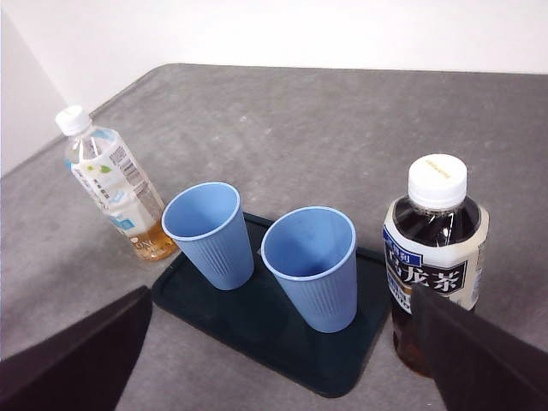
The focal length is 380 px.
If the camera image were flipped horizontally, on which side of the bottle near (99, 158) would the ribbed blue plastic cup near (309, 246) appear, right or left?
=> left
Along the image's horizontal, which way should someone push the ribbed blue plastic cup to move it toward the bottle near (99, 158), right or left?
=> left
